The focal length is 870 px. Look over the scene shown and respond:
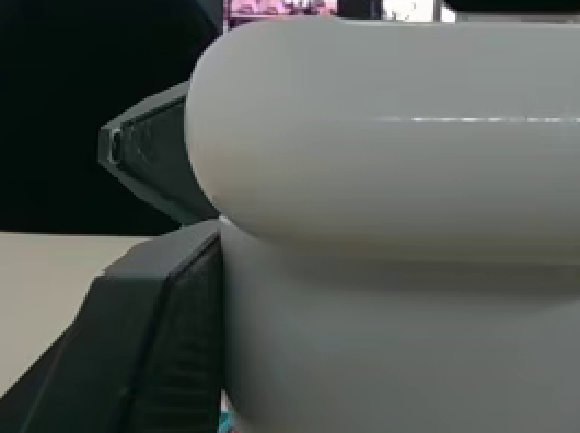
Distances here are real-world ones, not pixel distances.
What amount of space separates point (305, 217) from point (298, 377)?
0.063 feet

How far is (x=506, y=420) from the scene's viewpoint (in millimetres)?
86

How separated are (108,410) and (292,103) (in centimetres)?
3.0

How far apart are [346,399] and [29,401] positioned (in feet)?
0.107

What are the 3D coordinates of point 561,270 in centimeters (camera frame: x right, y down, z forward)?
(2.6, 0.5, 8.2)

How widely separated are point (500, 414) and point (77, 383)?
0.136 feet

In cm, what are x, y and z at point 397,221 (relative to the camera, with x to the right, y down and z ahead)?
(1.0, 0.1, 7.8)

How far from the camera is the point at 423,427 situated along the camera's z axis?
88mm

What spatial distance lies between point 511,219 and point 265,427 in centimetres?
3.6

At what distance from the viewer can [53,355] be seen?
74 millimetres

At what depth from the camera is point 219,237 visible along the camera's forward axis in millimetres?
96

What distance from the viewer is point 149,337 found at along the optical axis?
0.246ft

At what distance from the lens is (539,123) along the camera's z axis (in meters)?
0.073

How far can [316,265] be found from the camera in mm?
88

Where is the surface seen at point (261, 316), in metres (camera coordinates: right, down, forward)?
(-0.003, 0.010, 0.091)

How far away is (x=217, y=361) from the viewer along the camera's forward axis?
9.3 centimetres

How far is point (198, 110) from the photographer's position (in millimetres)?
82

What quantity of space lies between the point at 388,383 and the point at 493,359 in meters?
0.011
